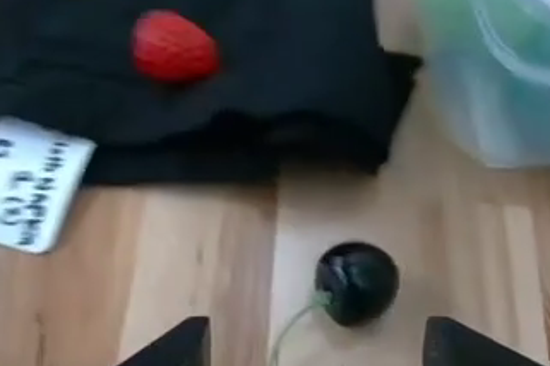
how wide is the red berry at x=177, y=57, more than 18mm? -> yes
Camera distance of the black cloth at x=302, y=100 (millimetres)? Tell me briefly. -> Looks like 165mm.
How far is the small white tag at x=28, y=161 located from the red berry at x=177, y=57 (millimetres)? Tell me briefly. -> About 62mm apart.
